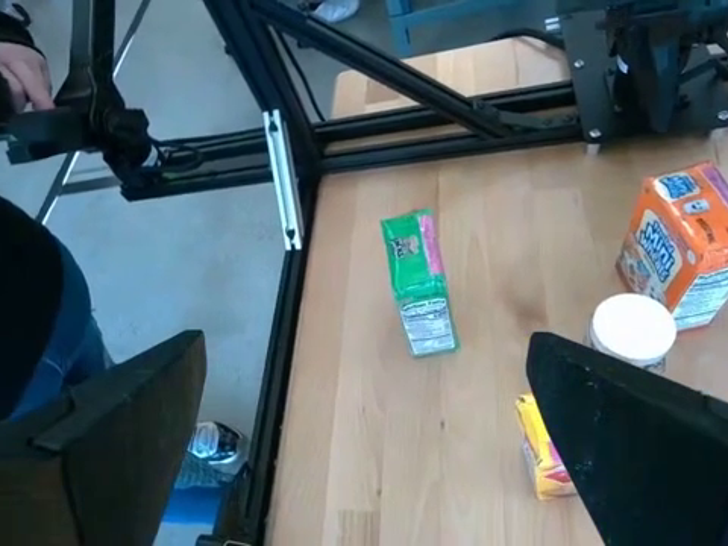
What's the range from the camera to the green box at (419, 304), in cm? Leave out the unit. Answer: 36.6
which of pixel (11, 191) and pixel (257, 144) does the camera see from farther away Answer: pixel (11, 191)
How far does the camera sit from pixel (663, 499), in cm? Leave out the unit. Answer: 7.3
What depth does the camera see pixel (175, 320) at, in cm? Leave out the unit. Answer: 163.5
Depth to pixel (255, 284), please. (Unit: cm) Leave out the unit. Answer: 162.0
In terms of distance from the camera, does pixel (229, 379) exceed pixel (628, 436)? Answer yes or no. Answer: yes
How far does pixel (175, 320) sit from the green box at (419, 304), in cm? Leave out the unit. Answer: 145.0
